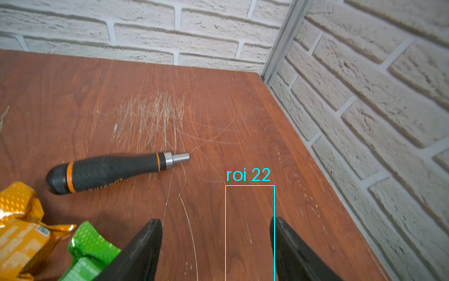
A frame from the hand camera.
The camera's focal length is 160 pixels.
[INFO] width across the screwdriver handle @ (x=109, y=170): 0.032 m
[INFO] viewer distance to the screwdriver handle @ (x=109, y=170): 0.175 m
